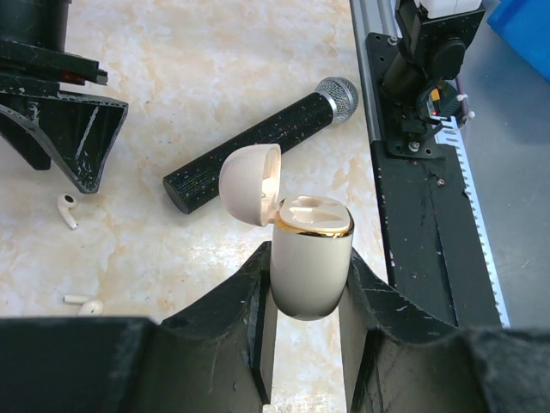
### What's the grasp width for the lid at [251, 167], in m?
Looks like 0.020m.

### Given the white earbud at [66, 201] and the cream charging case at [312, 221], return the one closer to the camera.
The cream charging case is closer to the camera.

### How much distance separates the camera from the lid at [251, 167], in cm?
11.9cm from the camera.

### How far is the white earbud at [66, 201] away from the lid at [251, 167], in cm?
They're about 27.1cm apart.

